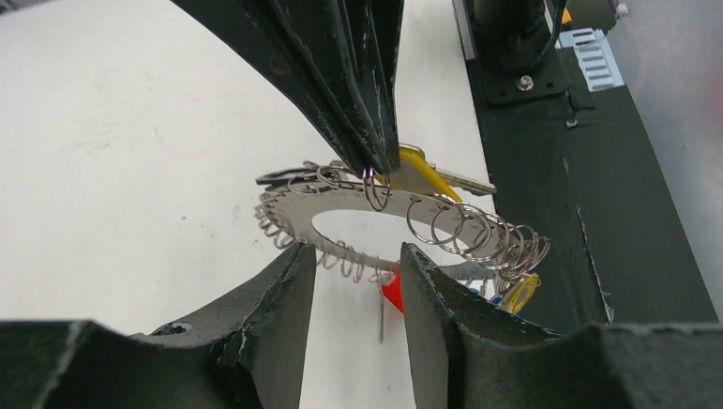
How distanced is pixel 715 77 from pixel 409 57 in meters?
0.261

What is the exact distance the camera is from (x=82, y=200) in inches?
17.26

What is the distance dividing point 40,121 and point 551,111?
0.592m

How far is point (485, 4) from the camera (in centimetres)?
35.9

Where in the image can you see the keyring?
[333, 199]

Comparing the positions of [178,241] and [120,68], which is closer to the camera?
[178,241]

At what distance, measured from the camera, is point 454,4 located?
1.401ft

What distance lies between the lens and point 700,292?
0.914ft

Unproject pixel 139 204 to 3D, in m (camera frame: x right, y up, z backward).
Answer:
(-0.231, 0.001, -0.419)

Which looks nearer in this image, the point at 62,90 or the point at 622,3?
the point at 622,3

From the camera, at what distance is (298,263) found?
11.7 cm

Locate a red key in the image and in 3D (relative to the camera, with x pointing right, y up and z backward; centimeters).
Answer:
(391, 293), at (2.3, -6.7, -31.1)

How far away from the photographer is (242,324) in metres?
0.075

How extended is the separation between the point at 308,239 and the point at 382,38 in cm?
12.4

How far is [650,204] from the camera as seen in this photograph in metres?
0.307

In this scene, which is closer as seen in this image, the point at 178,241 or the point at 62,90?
the point at 178,241

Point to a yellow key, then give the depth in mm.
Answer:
(423,175), 152 mm

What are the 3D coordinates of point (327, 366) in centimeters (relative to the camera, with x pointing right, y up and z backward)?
(-2.6, -12.6, -31.6)

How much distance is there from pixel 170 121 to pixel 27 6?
441 millimetres

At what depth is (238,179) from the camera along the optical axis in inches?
15.80
